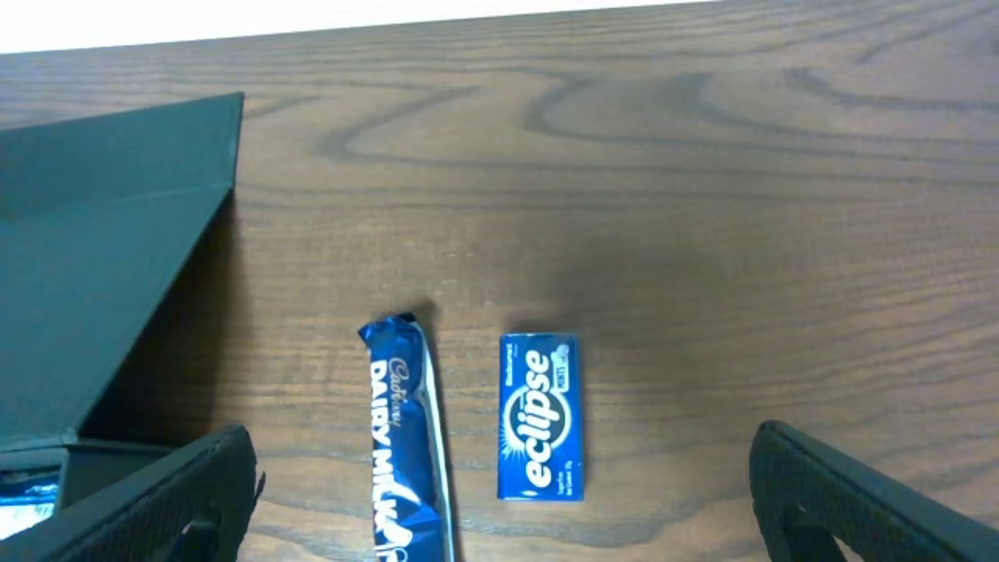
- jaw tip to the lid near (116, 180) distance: 0.37 m
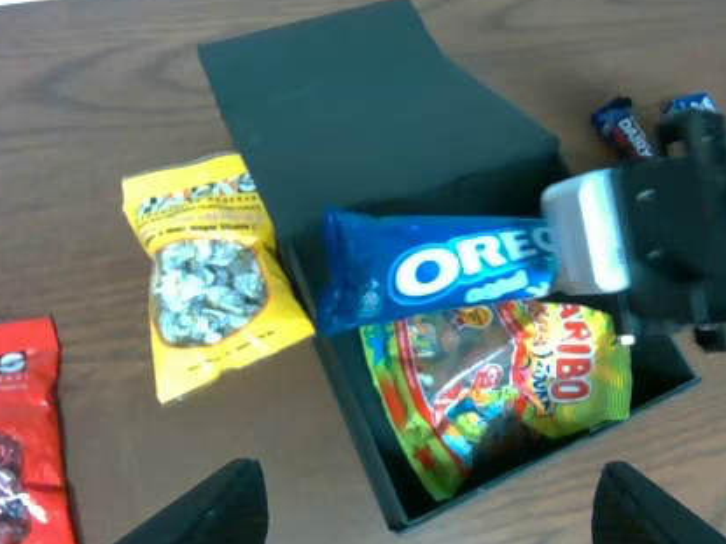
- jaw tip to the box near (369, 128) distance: 0.36 m
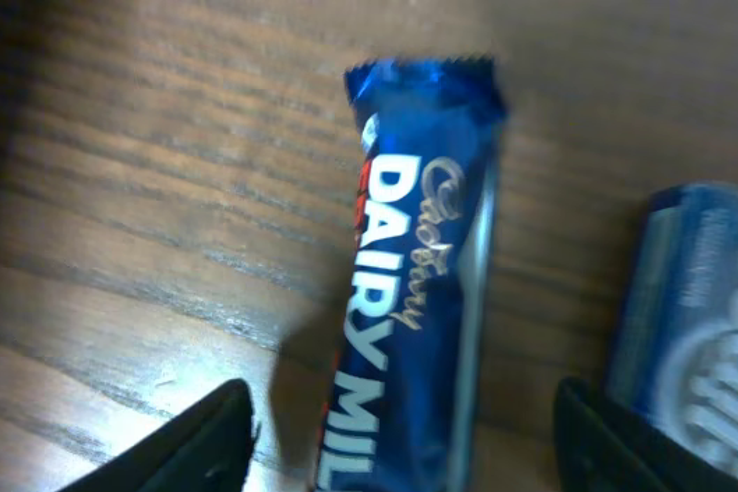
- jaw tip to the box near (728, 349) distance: 0.07 m
